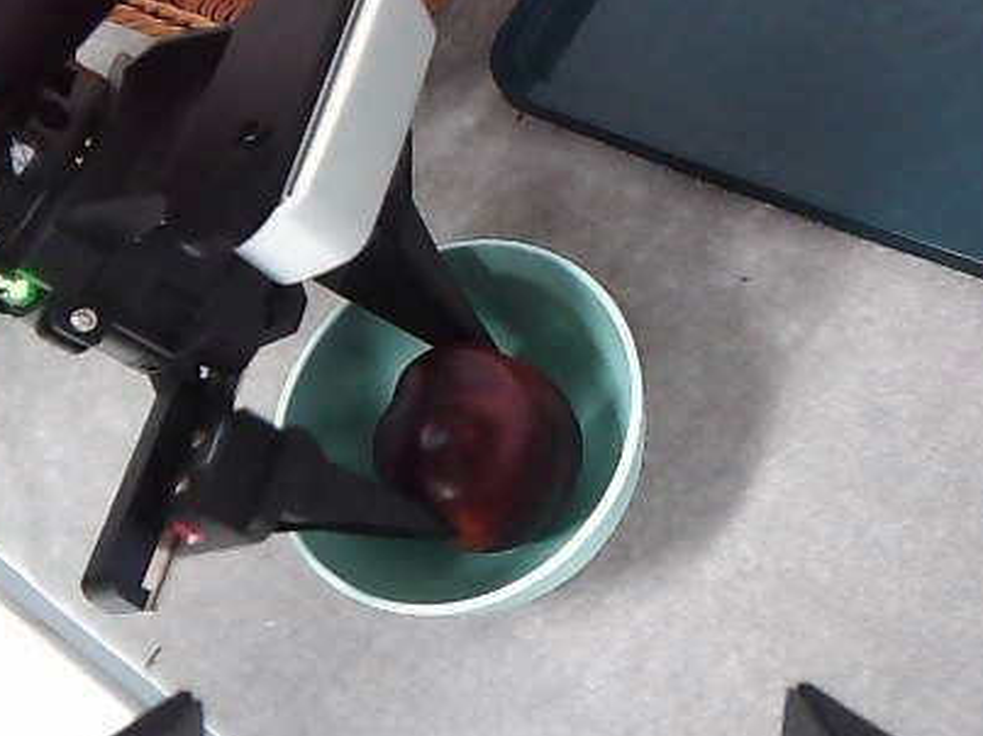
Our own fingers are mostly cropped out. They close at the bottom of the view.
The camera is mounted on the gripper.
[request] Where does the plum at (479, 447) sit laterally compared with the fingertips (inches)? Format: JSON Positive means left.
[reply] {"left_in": 0.2}
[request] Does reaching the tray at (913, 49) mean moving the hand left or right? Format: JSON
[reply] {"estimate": "right"}
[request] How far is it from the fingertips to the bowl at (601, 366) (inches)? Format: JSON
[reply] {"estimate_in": 9.1}
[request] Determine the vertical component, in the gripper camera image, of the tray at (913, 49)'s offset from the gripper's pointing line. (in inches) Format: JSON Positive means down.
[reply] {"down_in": -2.6}
